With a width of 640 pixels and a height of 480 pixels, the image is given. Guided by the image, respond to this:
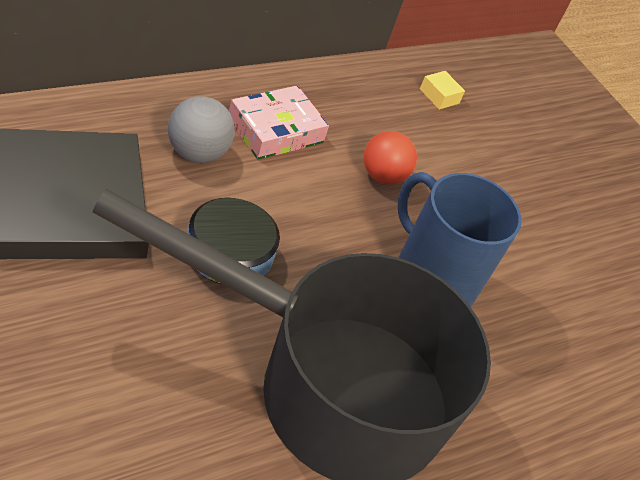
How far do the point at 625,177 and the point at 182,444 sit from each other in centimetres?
64.8

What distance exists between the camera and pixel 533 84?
114.2 centimetres

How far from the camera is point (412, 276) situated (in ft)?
2.486

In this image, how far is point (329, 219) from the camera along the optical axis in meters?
0.894

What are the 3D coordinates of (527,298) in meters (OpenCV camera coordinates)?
(0.210, 0.059, 0.890)

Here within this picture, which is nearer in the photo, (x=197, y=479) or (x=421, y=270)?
(x=197, y=479)

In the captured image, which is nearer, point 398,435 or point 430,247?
point 398,435

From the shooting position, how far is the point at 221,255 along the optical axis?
690 mm

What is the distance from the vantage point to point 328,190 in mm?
921

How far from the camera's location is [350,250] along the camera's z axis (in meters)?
0.873

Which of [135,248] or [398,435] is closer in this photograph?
[398,435]

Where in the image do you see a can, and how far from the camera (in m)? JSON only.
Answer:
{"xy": [237, 232], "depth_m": 0.805}

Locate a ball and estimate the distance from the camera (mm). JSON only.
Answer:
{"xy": [201, 129], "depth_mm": 851}

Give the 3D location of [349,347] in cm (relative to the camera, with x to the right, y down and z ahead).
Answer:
(2.7, 9.7, 79.1)

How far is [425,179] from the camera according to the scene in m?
0.829

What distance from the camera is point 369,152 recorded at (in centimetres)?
91.9

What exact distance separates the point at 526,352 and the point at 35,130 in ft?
1.694

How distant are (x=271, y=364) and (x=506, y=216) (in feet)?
0.885

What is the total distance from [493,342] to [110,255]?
1.208 feet
